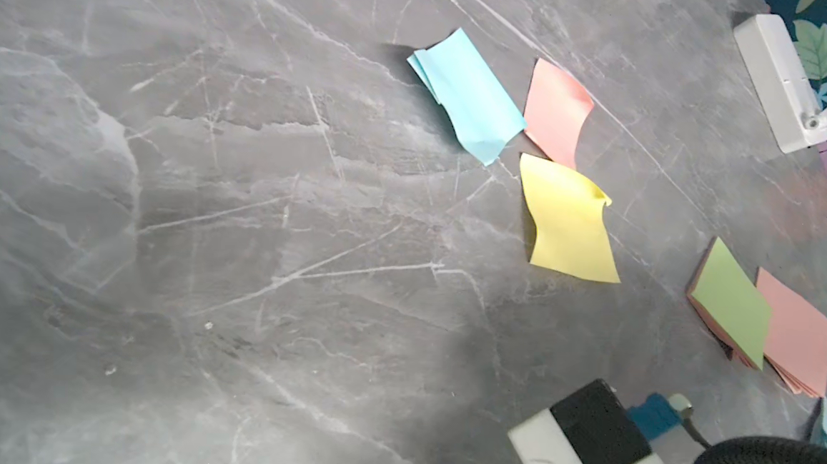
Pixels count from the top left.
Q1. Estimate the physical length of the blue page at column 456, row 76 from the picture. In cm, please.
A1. 7.7

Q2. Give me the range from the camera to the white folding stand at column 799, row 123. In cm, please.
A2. 49.9

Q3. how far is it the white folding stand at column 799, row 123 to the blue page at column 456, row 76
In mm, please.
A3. 436

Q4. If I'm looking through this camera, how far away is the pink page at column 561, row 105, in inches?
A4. 13.9

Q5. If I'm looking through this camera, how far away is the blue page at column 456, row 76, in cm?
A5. 31.0

